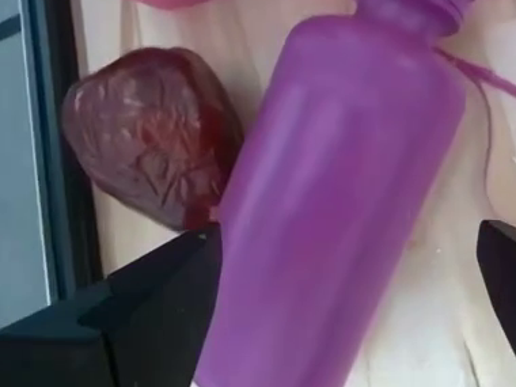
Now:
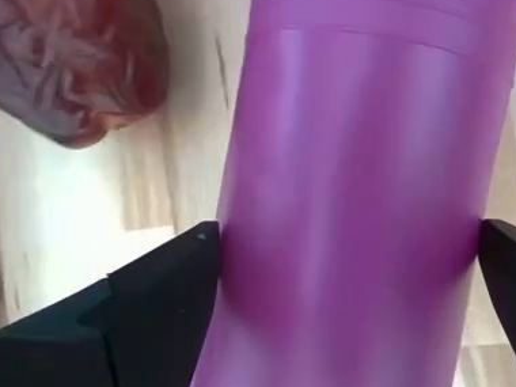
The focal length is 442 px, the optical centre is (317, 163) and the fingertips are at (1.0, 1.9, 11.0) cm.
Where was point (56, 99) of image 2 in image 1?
[176, 201]
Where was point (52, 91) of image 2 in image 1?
[173, 195]
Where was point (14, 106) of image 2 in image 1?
[148, 208]
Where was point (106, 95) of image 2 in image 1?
[210, 194]
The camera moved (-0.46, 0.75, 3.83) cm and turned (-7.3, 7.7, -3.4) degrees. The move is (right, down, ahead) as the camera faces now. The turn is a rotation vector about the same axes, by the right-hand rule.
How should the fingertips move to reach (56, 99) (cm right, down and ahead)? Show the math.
In image 1: (176, 201)
Lens distortion: small
Corrected for the turn = (176, 201) rotated by (7.3, -7.7, 3.4) degrees = (107, 134)
Shift in x = 107 - 56 = 51 px
Pixels from centre = 107 - 317 = -210 px
Depth = (focal length * move right - pixels from centre * move ahead) / shift = (442 * (-0.46) - (-210) * 3.83) / 51 = (-203.32 - (-804.3)) / 51 = 600.98 / 51 = 11.8 cm
Right of the camera = (x - centre x) * depth / focal length = (56 - 317) * 11.8 / 442 = -7.0 cm
Down from the camera = (y - centre y) * depth / focal length = (99 - 163) * 11.8 / 442 = -1.7 cm
From the fingertips = (right, down, depth) - fingertips = (-7.0, -1.7, 11.8) - (1.0, 1.9, 11.0) = (-8.0, -3.6, 0.8) cm
If I closed now, would that point be between the fingertips? no
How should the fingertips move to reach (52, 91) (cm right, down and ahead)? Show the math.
In image 1: (173, 195)
Lens distortion: small
Corrected for the turn = (173, 195) rotated by (7.3, -7.7, 3.4) degrees = (104, 128)
Shift in x = 104 - 52 = 52 px
Pixels from centre = 104 - 317 = -213 px
Depth = (focal length * move right - pixels from centre * move ahead) / shift = (442 * (-0.46) - (-213) * 3.83) / 52 = (-203.32 - (-815.79)) / 52 = 612.47 / 52 = 11.8 cm
Right of the camera = (x - centre x) * depth / focal length = (52 - 317) * 11.8 / 442 = -7.1 cm
Down from the camera = (y - centre y) * depth / focal length = (91 - 163) * 11.8 / 442 = -1.9 cm
From the fingertips = (right, down, depth) - fingertips = (-7.1, -1.9, 11.8) - (1.0, 1.9, 11.0) = (-8.1, -3.8, 0.8) cm
If I closed now, would that point be between the fingertips? no
